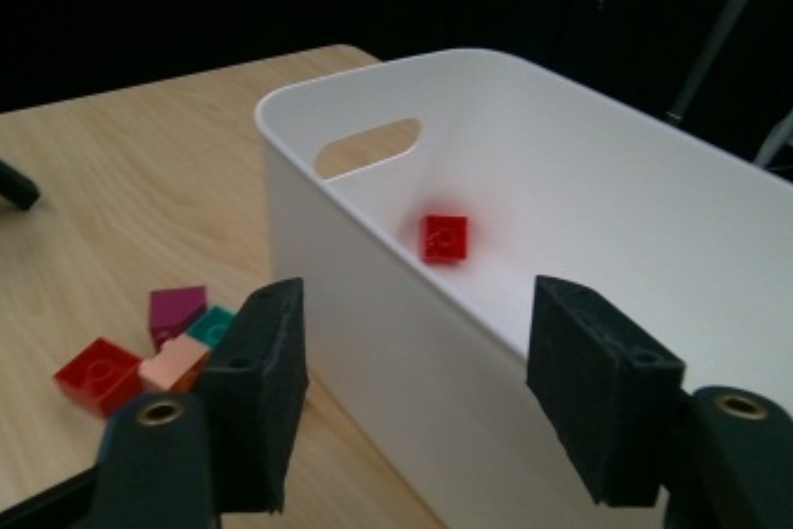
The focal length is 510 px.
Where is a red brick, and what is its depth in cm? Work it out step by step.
Position in the image: (446, 236)
Edge pixels: (443, 215), (443, 264)
Apparent span = 264 - 215 = 49 px
Physical span ~ 3.6 cm
Distance = focal length * physical span / apparent span = 510 * 3.6 / 49 = 37.5 cm
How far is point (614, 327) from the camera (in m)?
0.078
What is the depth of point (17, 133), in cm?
44.8
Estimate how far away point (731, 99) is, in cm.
178.4
